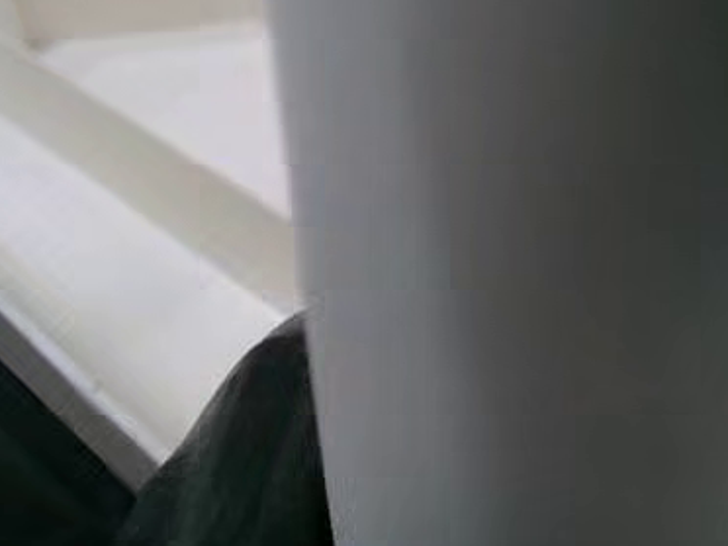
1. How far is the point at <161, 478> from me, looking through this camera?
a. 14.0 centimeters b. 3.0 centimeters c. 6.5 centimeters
c.
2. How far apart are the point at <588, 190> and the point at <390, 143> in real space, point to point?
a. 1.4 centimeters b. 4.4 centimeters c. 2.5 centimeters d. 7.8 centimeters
a.
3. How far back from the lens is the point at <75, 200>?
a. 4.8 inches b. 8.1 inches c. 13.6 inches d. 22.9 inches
b.
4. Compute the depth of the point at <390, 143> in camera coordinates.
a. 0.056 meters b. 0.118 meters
a.
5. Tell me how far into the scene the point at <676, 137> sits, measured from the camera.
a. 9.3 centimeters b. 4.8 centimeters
b.
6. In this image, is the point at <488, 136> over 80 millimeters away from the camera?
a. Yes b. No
b.
